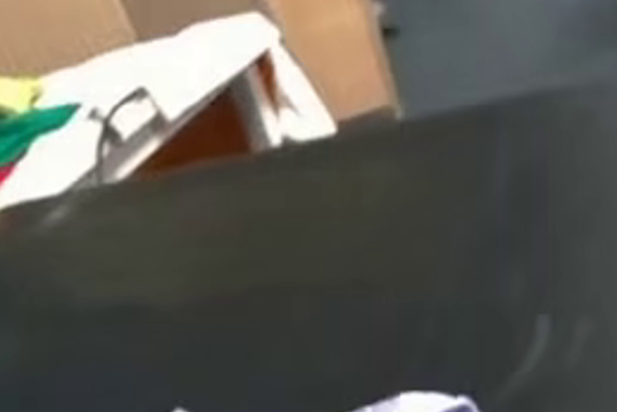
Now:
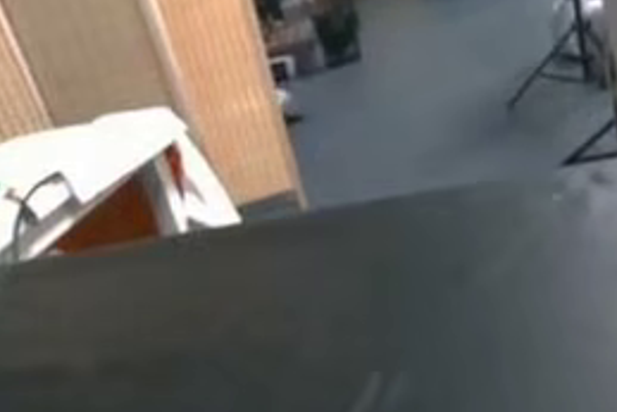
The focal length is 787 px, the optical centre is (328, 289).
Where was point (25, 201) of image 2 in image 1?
[108, 120]
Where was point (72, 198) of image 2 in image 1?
[158, 116]
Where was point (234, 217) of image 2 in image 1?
[332, 131]
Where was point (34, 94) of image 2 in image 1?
[119, 11]
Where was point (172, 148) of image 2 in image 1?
[265, 58]
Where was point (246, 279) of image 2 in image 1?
[359, 196]
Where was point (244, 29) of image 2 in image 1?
out of view
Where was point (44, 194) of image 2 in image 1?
[128, 111]
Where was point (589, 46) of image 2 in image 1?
out of view
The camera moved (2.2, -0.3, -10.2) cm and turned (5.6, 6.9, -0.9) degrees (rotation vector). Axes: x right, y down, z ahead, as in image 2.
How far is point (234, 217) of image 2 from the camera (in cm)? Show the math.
Match in image 1: (332, 131)
Lens distortion: small
With the camera's turn undone = (332, 131) rotated by (-5.6, -6.9, 0.9) degrees = (239, 208)
Disparity in y = 208 - 217 = -9 px, too small to triangulate
Estimated depth ≈ 140.5 cm
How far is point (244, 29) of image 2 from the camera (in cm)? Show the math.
Match in image 1: out of view, so can't triangulate
Estimated depth ≈ 264.4 cm
